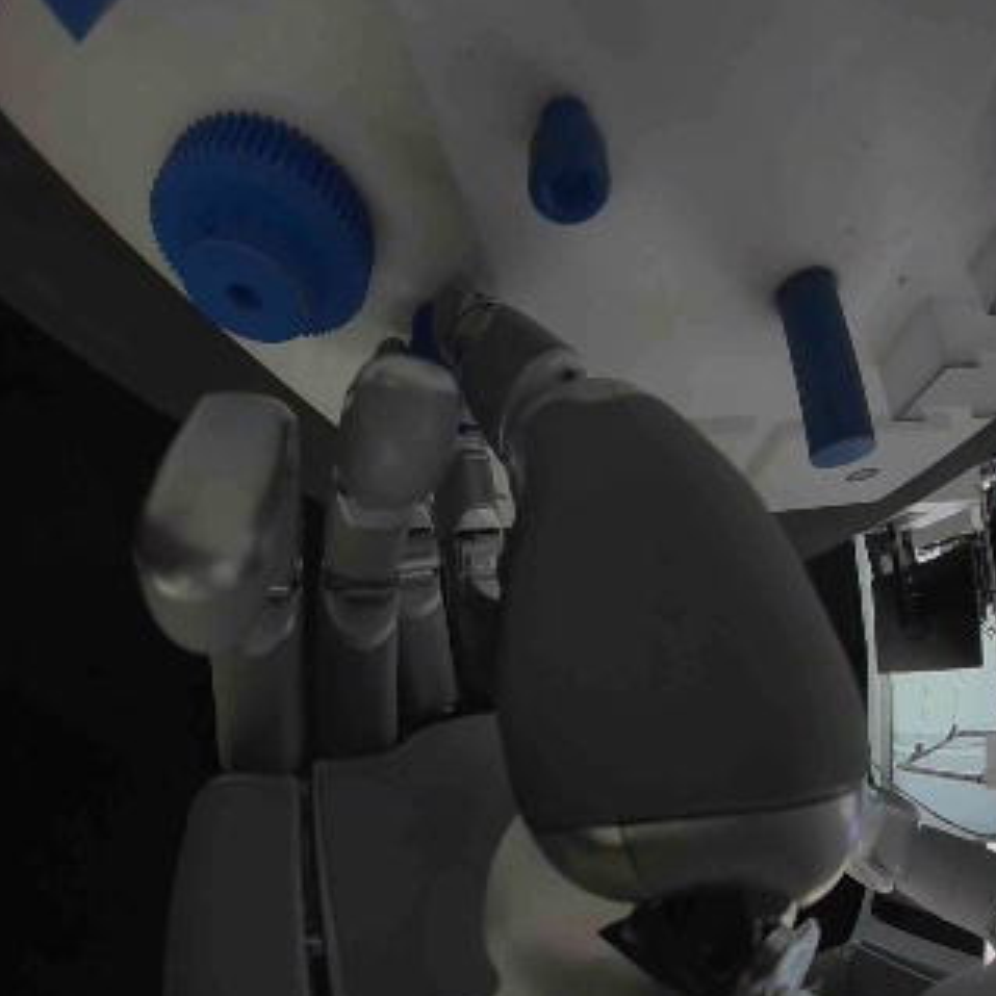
### How long is the blue peg at column 563, row 154 from one end to the other?
(A) 1.4 inches
(B) 2.8 inches
(C) 5.5 inches
(D) 0.7 inches
(D) 0.7 inches

### How far from the camera would you say the blue gear at column 263, row 226 is?
(A) 3.1 inches
(B) 4.7 inches
(C) 7.3 inches
(A) 3.1 inches

